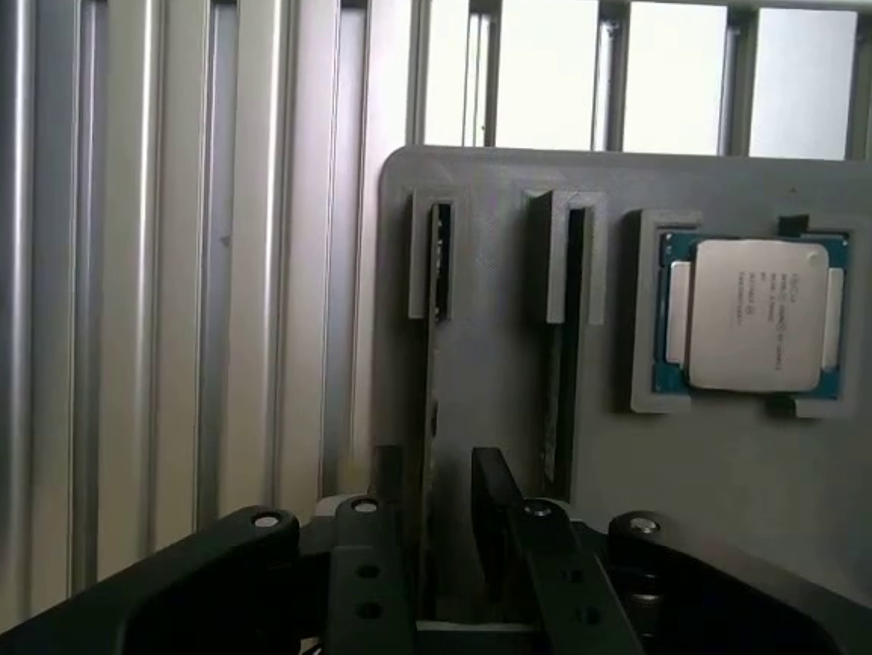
Ignore everything else; how wide is the square silver processor near (759, 291)?
0.038 meters.
depth from camera for the square silver processor near (759, 291)
0.164 meters.
